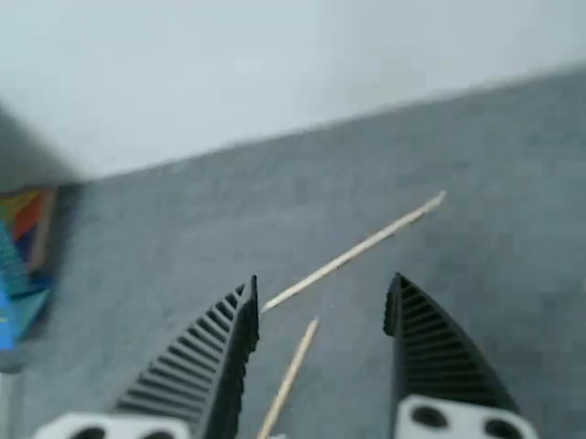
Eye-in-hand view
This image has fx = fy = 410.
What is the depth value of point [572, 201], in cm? 35.1 cm
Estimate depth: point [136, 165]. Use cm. 48.6 cm
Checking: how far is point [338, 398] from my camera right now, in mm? 317 mm
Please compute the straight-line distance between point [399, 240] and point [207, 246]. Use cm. 18.6 cm
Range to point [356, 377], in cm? 32.1 cm
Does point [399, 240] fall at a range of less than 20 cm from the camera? Nope
